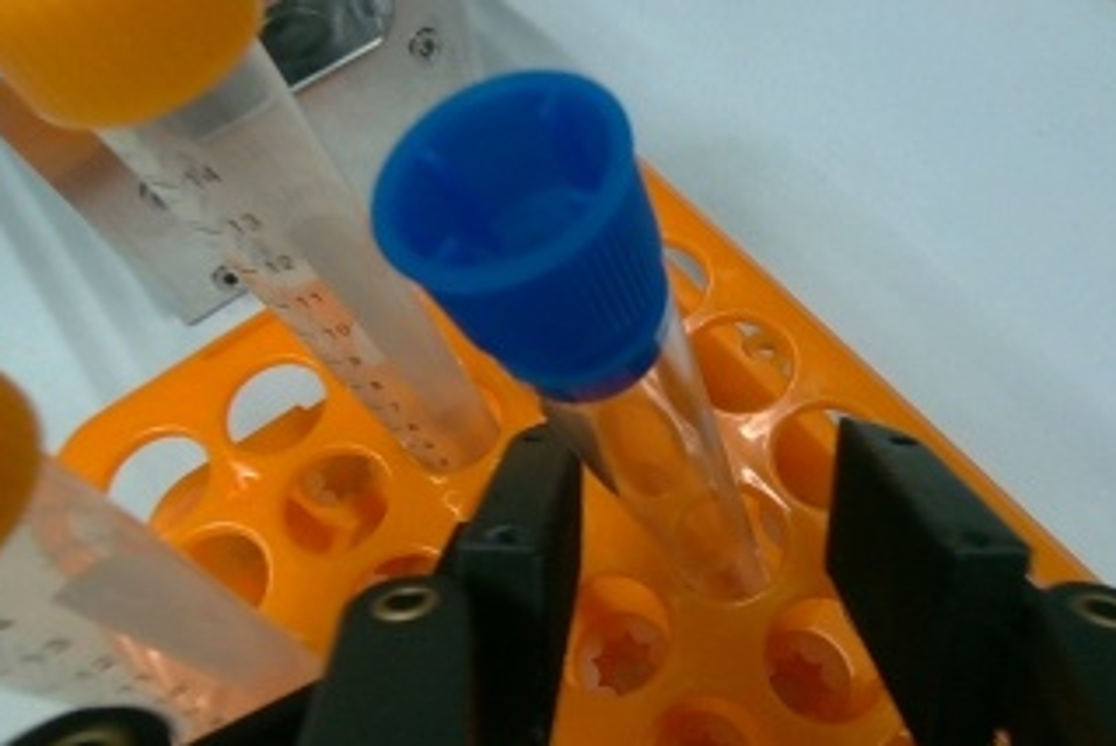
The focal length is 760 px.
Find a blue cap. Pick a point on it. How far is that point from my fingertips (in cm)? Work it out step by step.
Where the fingertips would meet: at (692, 479), depth: about 11.2 cm
Blue cap: at (512, 215), depth: about 5.2 cm
Ahead = object depth - fingertip depth = 5.2 - 11.2 = -6.0 cm
Right of the fingertips: about -1.7 cm
Down from the fingertips: about -2.3 cm
Total distance = sqrt(ahead^2 + right^2 + down^2) = sqrt((-6.0)^2 + (-1.7)^2 + (-2.3)^2) = 6.6 cm
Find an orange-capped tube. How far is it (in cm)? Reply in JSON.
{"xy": [106, 61], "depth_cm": 5.6}
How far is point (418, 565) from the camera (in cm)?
12.1
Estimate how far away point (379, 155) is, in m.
0.201
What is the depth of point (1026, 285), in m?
0.192
